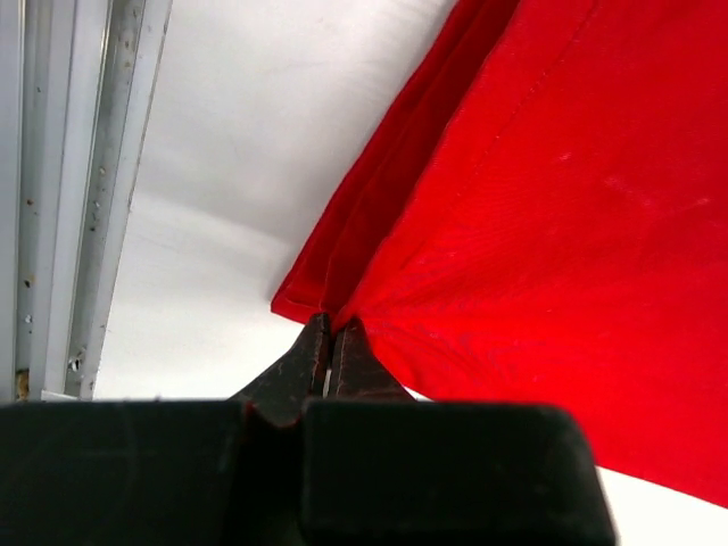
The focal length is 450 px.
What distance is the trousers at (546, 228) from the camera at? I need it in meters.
0.136 m
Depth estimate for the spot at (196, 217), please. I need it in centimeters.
16.1 cm
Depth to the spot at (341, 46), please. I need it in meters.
0.127 m
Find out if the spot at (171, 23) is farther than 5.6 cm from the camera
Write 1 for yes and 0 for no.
1
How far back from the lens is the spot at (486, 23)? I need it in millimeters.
120 mm
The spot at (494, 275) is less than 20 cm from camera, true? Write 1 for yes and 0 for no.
1
